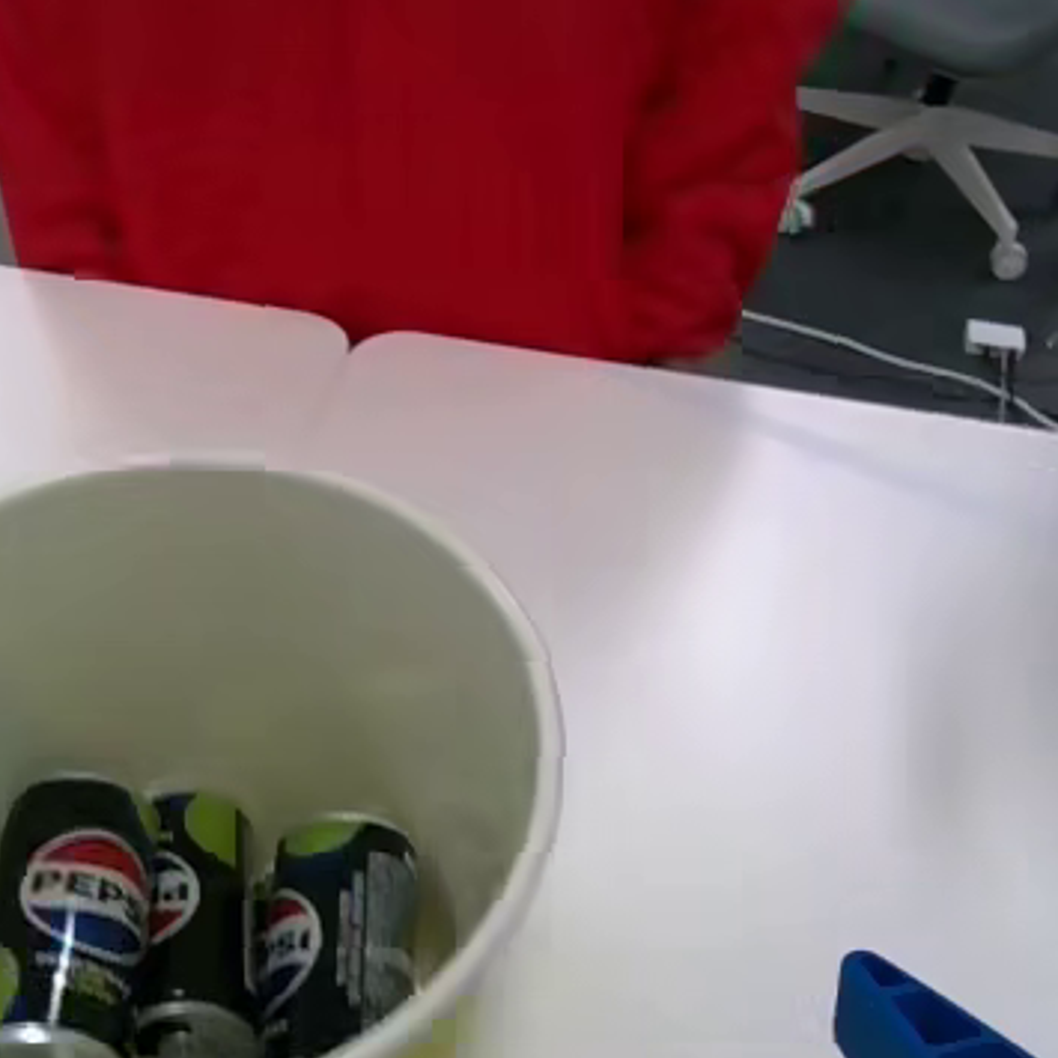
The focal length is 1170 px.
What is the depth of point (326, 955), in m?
0.364
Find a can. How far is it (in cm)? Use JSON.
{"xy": [335, 943], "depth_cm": 36.6}
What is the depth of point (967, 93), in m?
2.489
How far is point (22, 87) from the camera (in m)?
0.738
